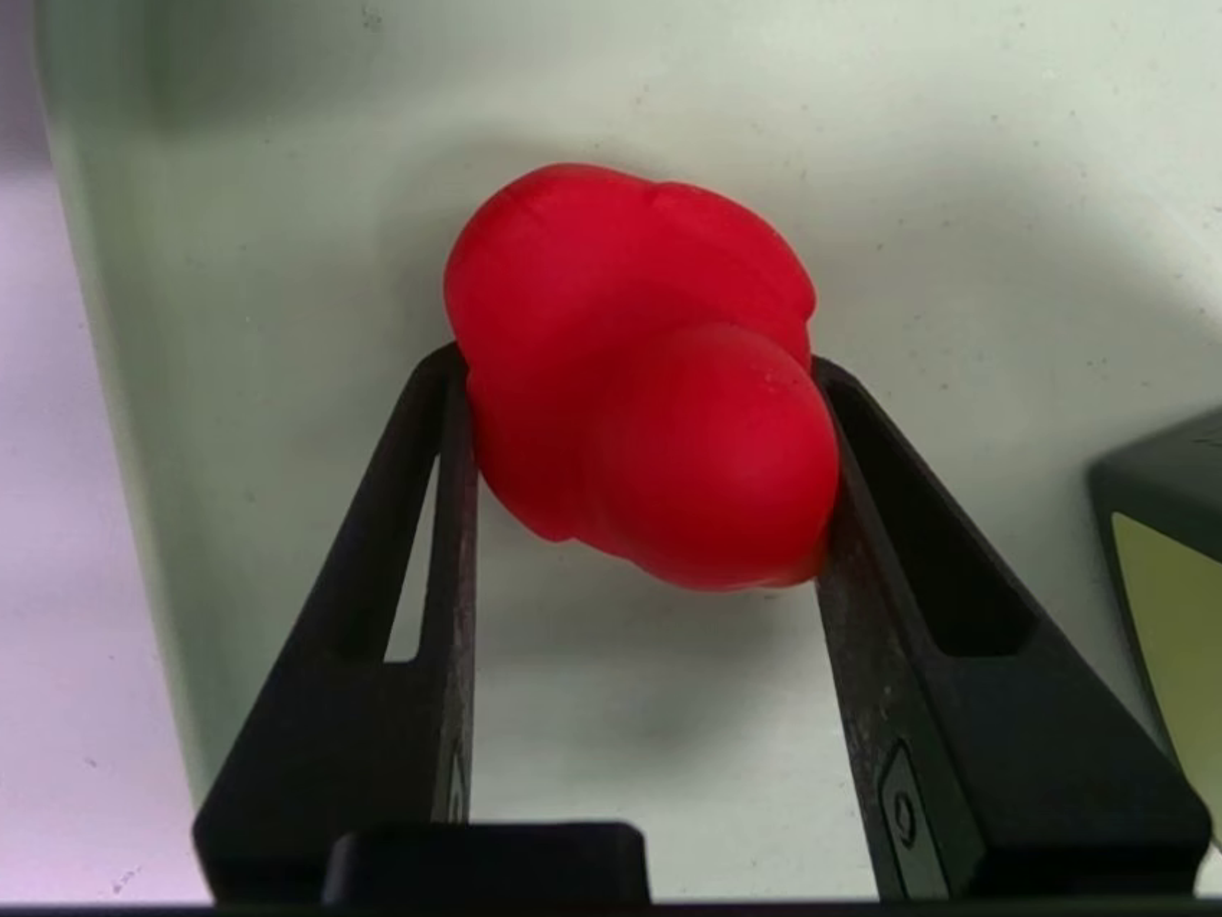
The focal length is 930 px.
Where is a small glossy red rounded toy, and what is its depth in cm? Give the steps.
Pixel: (623, 285)
Opposite edges: (611, 170), (670, 580)
Apparent span = sqrt((670 - 611)**2 + (580 - 170)**2) = 414 px
Real span ~ 5.4 cm
Depth = focal length * real span / apparent span = 930 * 5.4 / 414 = 12.1 cm
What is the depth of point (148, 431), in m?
0.127
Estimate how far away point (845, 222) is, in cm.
12.1
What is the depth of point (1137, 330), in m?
0.122
